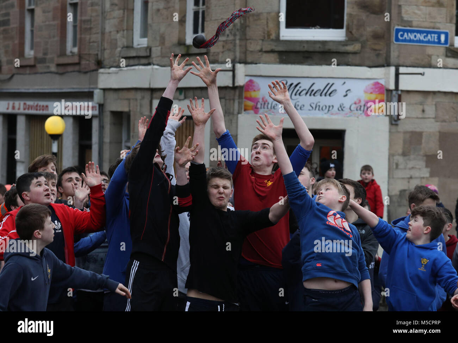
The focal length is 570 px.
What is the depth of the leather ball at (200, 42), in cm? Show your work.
Edges: (203, 35), (193, 46)
Actual size ≈ 15.4 cm
Size in the image = sqrt((203 - 193)^2 + (46 - 35)^2) = 15 px
Depth = focal length * actual size / size in the image = 570 * 15.4 / 15 = 585.2 cm
